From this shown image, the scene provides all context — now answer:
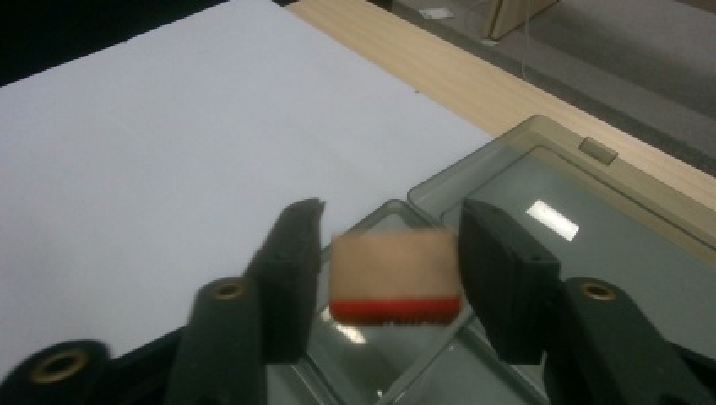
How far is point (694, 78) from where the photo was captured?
1.406m

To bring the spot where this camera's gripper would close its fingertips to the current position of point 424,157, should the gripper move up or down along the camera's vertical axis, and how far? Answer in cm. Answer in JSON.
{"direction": "up", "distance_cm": 3.6}

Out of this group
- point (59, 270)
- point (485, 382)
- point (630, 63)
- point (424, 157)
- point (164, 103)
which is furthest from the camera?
point (630, 63)

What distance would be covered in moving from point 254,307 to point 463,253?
0.178ft

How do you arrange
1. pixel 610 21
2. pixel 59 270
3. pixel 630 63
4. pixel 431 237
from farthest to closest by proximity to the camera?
pixel 610 21, pixel 630 63, pixel 59 270, pixel 431 237

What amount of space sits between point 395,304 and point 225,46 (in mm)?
270

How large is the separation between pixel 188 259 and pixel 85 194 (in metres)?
0.076

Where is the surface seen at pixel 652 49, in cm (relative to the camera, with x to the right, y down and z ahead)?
(123.8, -64.8, 152.3)

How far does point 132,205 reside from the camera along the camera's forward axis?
195 mm

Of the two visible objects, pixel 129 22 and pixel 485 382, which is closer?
pixel 485 382

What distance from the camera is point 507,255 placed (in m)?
0.073

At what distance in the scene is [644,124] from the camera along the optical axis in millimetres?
1240

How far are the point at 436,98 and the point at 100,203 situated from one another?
0.233 metres

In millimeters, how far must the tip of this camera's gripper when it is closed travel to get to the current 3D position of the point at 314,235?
30

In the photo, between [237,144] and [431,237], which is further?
[237,144]

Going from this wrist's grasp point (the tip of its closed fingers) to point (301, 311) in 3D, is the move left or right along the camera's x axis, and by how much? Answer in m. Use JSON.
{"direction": "left", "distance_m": 0.020}

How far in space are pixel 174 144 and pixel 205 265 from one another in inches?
3.51

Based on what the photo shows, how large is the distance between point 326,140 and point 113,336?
0.480 feet

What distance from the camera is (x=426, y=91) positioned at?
289 millimetres

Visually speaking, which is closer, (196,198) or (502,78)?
(196,198)

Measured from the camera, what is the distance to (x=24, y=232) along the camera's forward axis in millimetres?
183

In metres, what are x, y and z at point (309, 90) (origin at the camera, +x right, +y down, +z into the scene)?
(-0.033, -0.079, 0.255)

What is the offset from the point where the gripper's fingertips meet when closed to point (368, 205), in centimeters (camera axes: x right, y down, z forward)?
(-0.3, -0.8, 8.5)

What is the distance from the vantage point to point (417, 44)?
1.081ft

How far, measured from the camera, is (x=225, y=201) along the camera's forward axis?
0.648 ft

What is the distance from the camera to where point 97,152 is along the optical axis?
0.709 ft

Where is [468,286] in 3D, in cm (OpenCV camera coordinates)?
(2.7, 2.0, 8.9)
